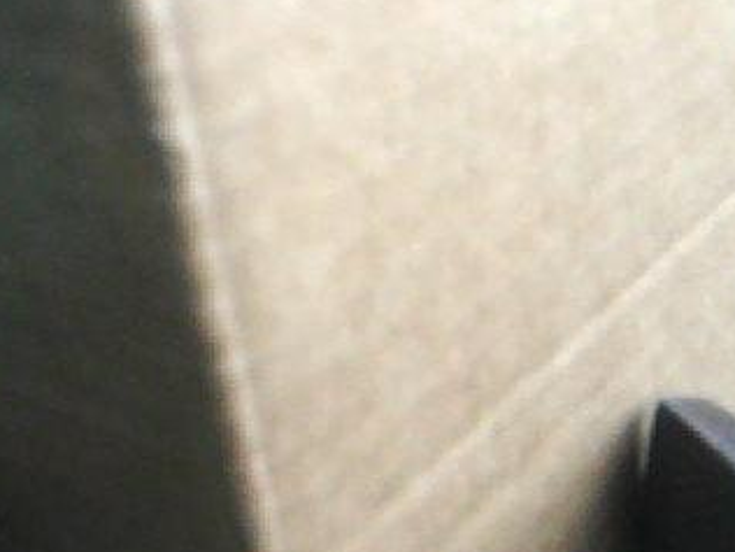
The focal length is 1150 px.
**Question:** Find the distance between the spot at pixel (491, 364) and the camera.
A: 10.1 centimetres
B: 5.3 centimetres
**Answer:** A

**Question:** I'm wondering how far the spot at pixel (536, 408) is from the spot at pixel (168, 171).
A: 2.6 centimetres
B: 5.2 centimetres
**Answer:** B

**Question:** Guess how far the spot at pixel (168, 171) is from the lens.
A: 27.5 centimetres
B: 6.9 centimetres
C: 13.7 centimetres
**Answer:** B

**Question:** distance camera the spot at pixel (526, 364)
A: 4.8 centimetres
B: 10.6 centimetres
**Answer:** B

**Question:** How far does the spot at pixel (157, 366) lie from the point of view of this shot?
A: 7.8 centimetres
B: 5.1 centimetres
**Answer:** A

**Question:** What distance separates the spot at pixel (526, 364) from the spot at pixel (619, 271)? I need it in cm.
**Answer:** 1.8 centimetres

